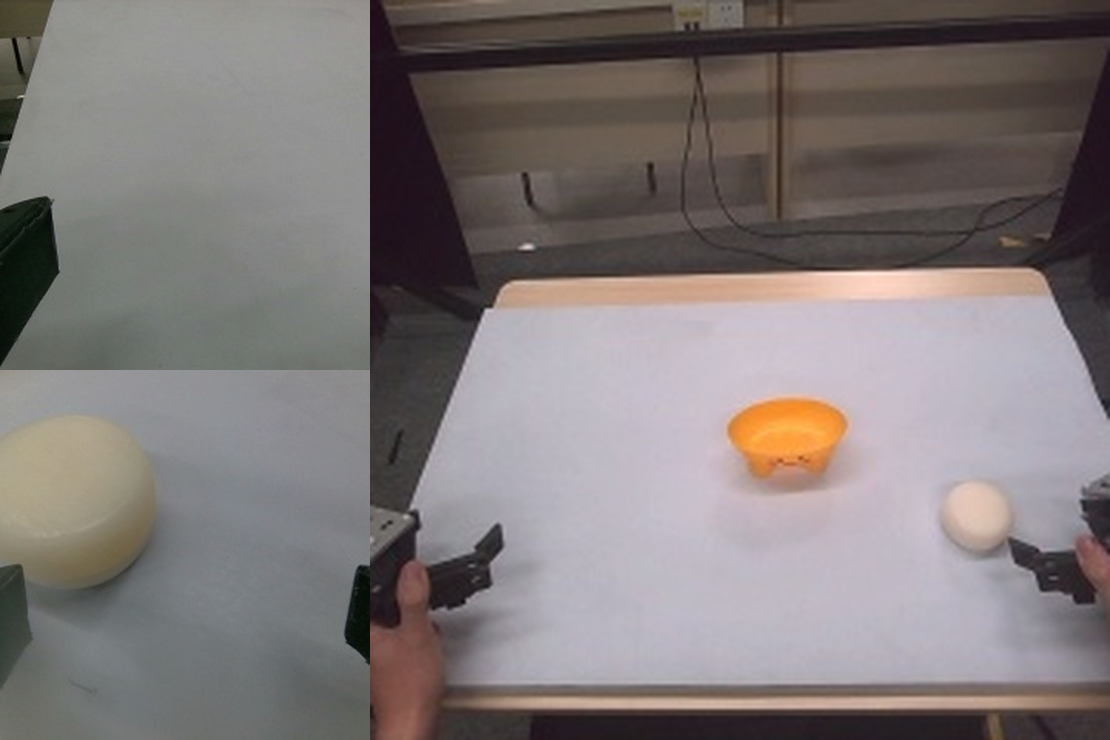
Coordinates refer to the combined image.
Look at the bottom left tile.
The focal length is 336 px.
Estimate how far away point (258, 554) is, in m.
0.139
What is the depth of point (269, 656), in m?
0.120
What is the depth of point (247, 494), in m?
0.153
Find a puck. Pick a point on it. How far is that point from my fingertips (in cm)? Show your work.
Where the fingertips would meet: at (181, 574), depth ≈ 11.2 cm
Puck: at (63, 499), depth ≈ 11.0 cm
Forward = object depth - fingertip depth = 11.0 - 11.2 = -0.2 cm
Right of the fingertips ≈ -3.9 cm
Down from the fingertips ≈ -2.5 cm
Distance = √(forward² + right² + down²) = √((-0.2)² + (-3.9)² + (-2.5)²) = 4.6 cm
